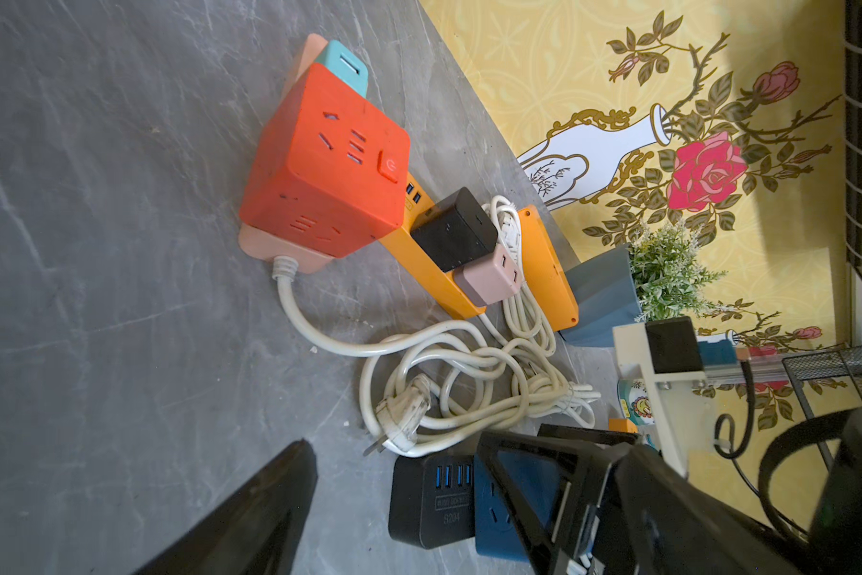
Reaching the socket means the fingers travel 19 mm to the left, 124 mm down and 60 mm forward.
